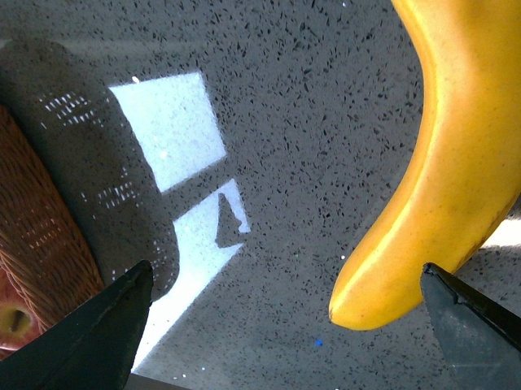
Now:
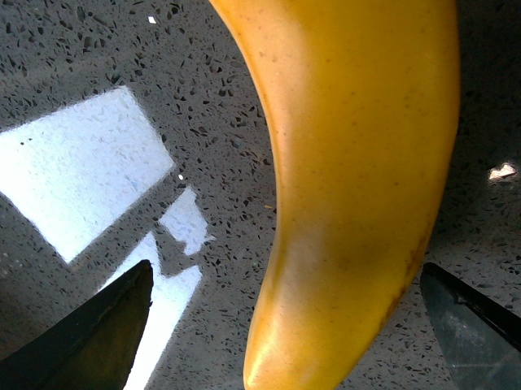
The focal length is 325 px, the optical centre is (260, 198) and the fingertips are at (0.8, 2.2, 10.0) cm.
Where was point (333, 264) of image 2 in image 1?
[444, 210]
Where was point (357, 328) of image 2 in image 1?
[443, 261]
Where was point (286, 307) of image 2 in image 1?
[397, 236]
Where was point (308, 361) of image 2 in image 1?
[399, 281]
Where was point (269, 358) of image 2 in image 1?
[368, 276]
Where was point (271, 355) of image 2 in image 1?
[371, 274]
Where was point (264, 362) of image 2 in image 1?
[361, 280]
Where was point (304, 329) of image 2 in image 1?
[406, 254]
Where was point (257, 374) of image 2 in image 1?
[351, 289]
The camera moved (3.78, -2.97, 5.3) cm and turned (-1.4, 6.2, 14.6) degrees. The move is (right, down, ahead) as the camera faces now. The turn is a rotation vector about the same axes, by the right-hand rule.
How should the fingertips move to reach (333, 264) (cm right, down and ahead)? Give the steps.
In image 1: (444, 210)
Lens distortion: small
Corrected for the turn = (444, 210) rotated by (1.4, -6.2, -14.6) degrees = (397, 162)
Parallax in y = 162 - 264 = -102 px
Pixels from centre = 162 - 198 = -36 px
Depth = (focal length · move down - pixels from centre · move ahead) / parallax = (325 · (-2.97) - (-36) · 5.3) / (-102) = (-965.25 - (-190.8)) / (-102) = -774.45 / (-102) = 7.6 cm
Right of the camera = (x - centre x) · depth / focal length = (333 - 260) · 7.6 / 325 = 1.7 cm
Down from the camera = (y - centre y) · depth / focal length = (264 - 198) · 7.6 / 325 = 1.5 cm
From the fingertips = (right, down, depth) - fingertips = (1.7, 1.5, 7.6) - (0.8, 2.2, 10.0) = (0.9, -0.7, -2.4) cm
Would closing now pinch that exact spot? no
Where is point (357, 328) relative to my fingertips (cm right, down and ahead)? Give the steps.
In image 1: (443, 261)
Lens distortion: small
Corrected for the turn = (443, 261) rotated by (1.4, -6.2, -14.6) degrees = (407, 209)
Parallax in y = 209 - 328 = -119 px
Pixels from centre = 209 - 198 = 11 px
Depth = (focal length · move down - pixels from centre · move ahead) / parallax = (325 · (-2.97) - 11 · 5.3) / (-119) = (-965.25 - 58.3) / (-119) = -1023.55 / (-119) = 8.6 cm
Right of the camera = (x - centre x) · depth / focal length = (357 - 260) · 8.6 / 325 = 2.6 cm
Down from the camera = (y - centre y) · depth / focal length = (328 - 198) · 8.6 / 325 = 3.4 cm
From the fingertips = (right, down, depth) - fingertips = (2.6, 3.4, 8.6) - (0.8, 2.2, 10.0) = (1.8, 1.2, -1.4) cm
Would closing now pinch that exact spot? yes
